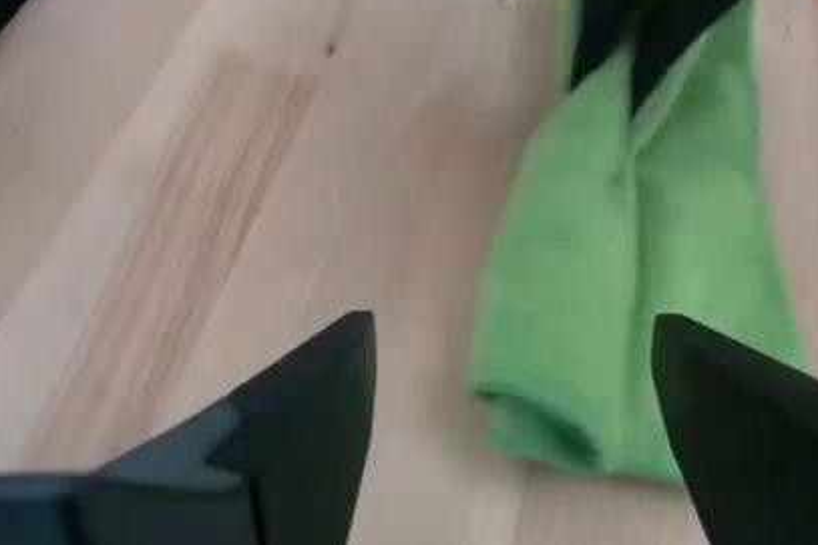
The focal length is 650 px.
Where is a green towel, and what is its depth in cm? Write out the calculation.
Position in the image: (636, 232)
Endpoints: (595, 73), (654, 477)
Apparent size = √((654 - 595)² + (477 - 73)²) = 408 px
Real size ≈ 11.9 cm
Depth = focal length · real size / apparent size = 650 · 11.9 / 408 = 19.0 cm
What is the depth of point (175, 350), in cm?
16.9
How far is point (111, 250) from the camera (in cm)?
17.7
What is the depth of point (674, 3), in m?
0.186
